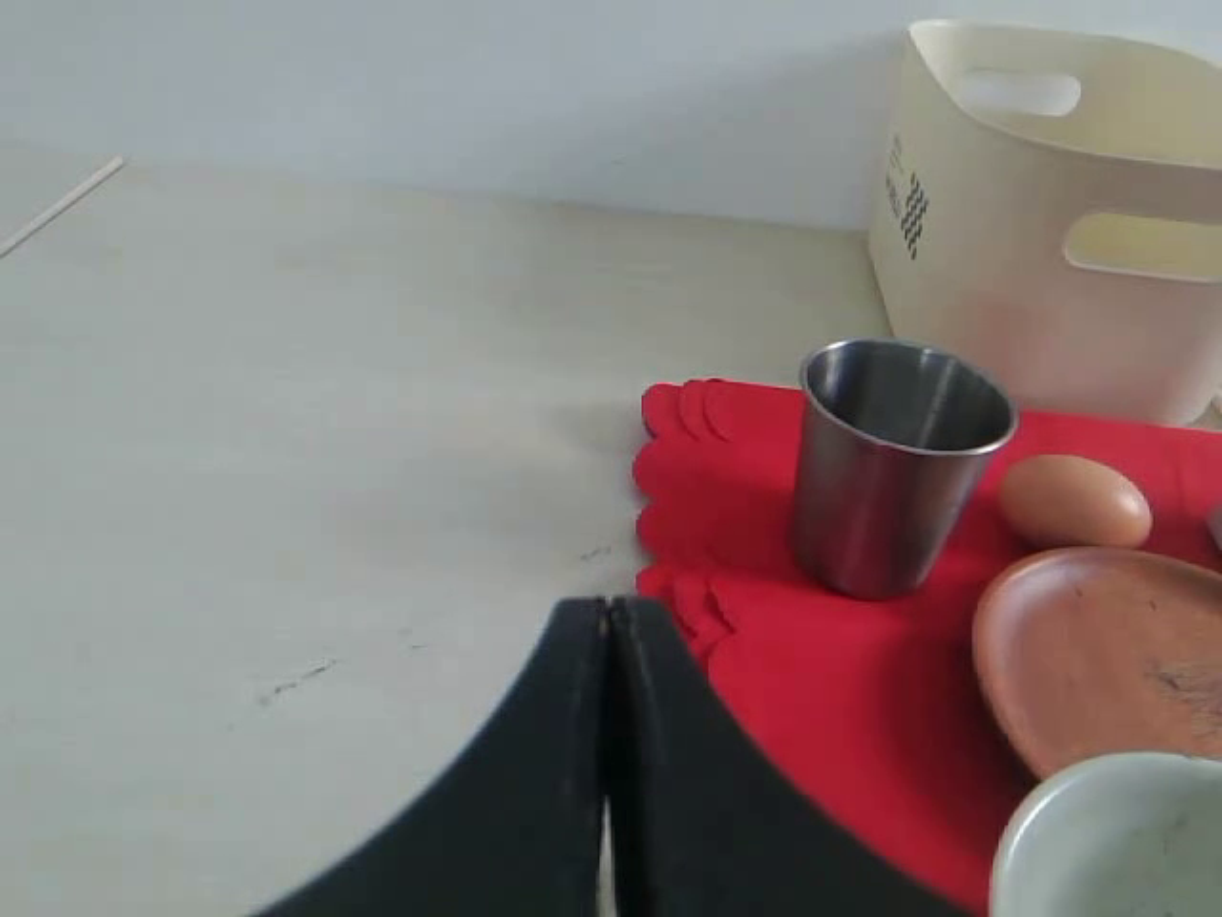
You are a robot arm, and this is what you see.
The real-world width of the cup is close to 65 millimeters.
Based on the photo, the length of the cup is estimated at 101 millimeters.
